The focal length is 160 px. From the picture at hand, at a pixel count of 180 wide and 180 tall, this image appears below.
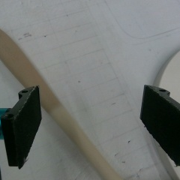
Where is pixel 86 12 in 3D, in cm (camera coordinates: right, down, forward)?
(-0.5, -9.8, 20.6)

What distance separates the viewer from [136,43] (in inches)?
8.02

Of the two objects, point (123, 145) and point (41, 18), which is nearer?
point (123, 145)

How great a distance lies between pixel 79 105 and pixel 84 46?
7.0cm

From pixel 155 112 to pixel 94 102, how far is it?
0.08 m

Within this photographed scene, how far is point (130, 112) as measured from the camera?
0.584 ft

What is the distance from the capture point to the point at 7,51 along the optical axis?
157mm

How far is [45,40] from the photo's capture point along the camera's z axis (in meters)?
0.19

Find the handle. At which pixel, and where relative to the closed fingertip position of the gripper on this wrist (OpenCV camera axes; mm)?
(24, 67), offset (-63, -28, 43)

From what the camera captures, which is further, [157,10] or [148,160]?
[157,10]

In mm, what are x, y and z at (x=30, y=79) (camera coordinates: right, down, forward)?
(-59, -11, 156)

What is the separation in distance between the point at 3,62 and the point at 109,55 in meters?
0.12

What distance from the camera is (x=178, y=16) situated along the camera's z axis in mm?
226

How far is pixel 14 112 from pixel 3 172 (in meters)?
0.11

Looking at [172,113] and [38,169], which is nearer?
[172,113]

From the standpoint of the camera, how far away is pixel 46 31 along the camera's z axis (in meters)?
0.19

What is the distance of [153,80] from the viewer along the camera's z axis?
0.634 ft

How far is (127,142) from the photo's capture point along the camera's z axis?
0.554 ft
